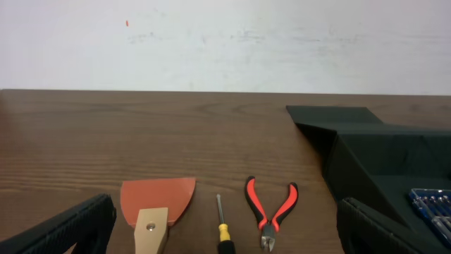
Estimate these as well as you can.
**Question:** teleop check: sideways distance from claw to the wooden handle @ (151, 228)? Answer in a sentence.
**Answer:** The left-right offset of the wooden handle @ (151, 228) with respect to the end effector is 3.4 in to the left.

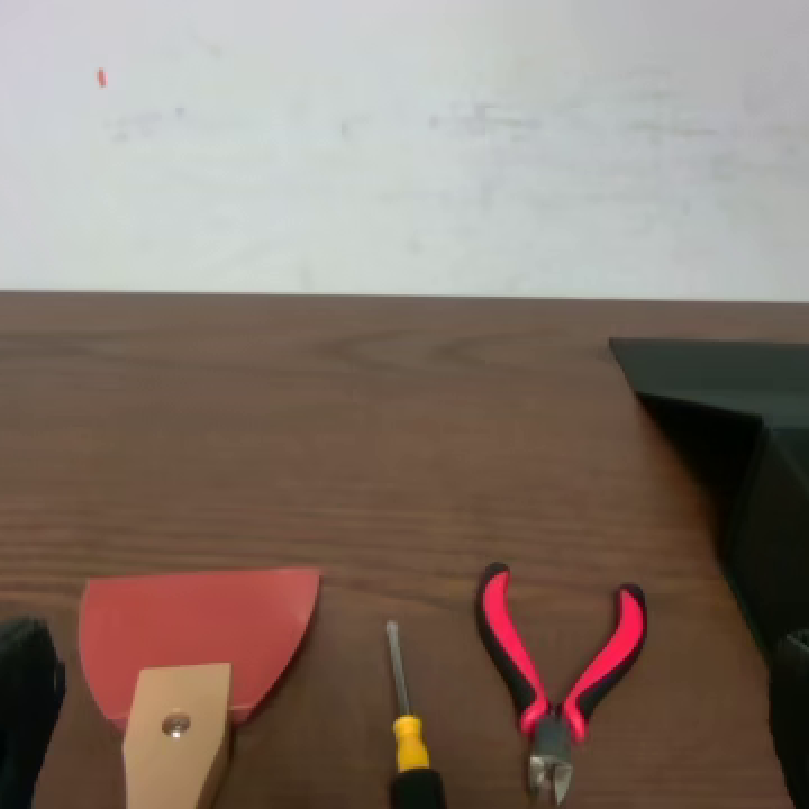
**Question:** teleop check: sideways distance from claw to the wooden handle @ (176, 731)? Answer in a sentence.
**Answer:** The left-right offset of the wooden handle @ (176, 731) with respect to the end effector is 3.4 in to the left.

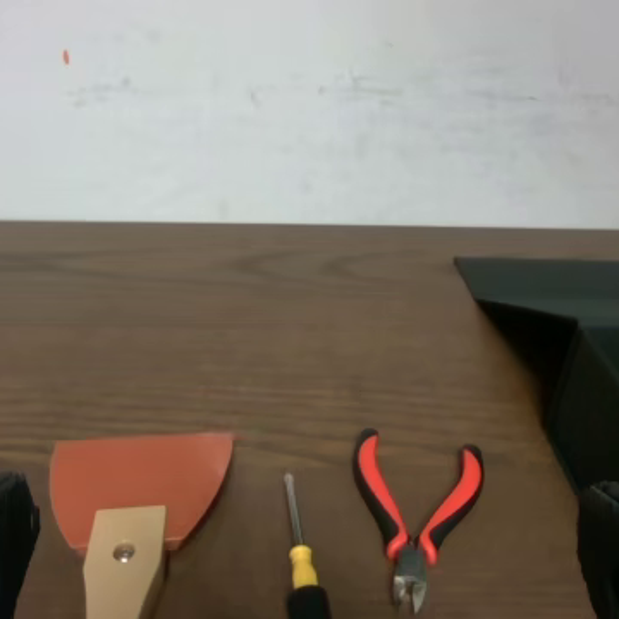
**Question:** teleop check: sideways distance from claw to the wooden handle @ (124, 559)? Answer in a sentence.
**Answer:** The left-right offset of the wooden handle @ (124, 559) with respect to the end effector is 3.3 in to the left.

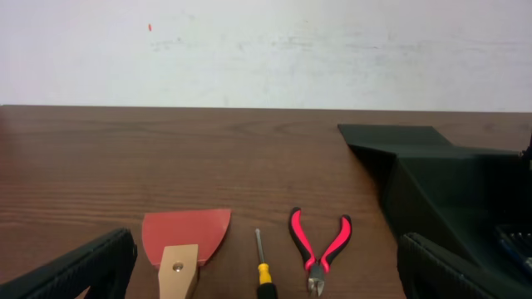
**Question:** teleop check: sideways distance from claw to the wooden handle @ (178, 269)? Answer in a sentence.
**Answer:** The left-right offset of the wooden handle @ (178, 269) with respect to the end effector is 3.4 in to the left.

